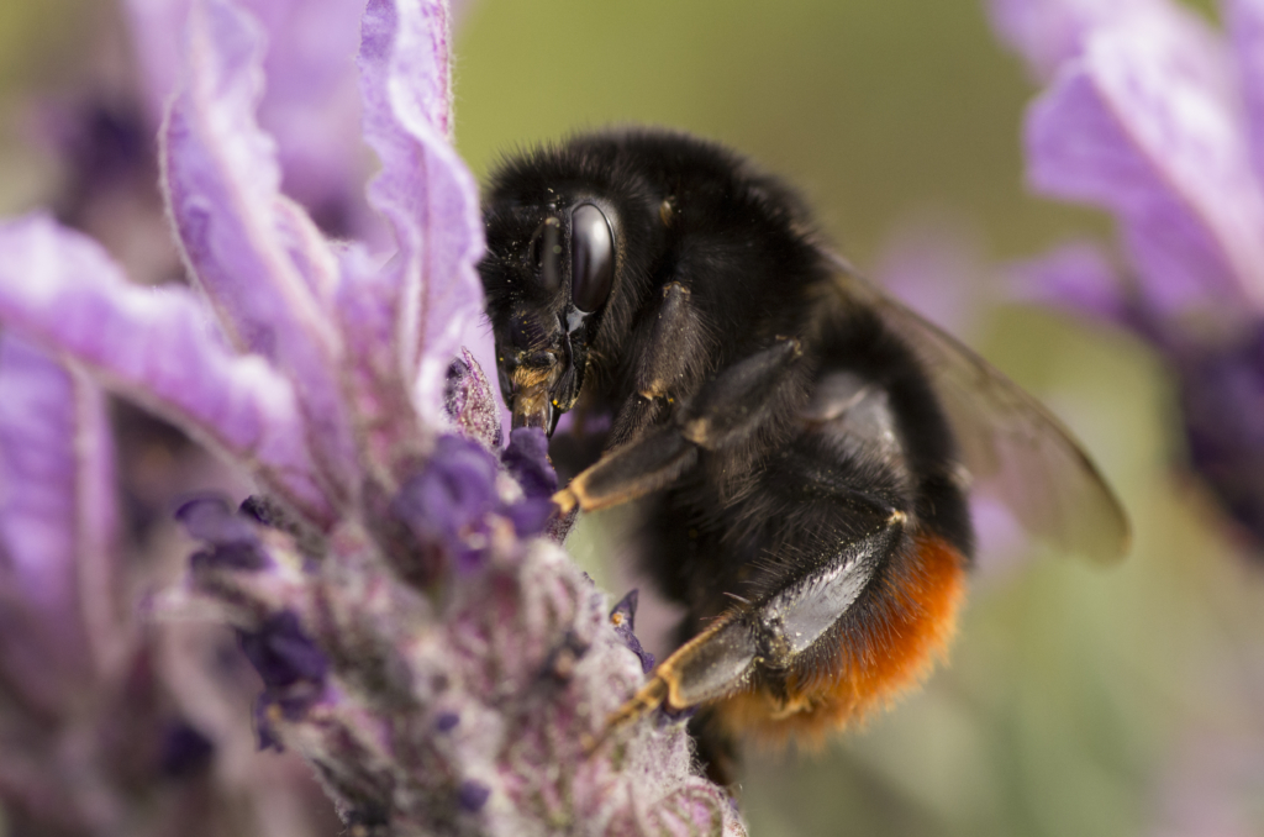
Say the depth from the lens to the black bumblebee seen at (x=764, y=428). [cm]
5.8 centimetres, roughly.

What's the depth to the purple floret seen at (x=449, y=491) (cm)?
I'd say 4.8 centimetres.

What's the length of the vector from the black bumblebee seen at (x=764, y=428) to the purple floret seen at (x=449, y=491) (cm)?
Straight line: 1.3 centimetres.

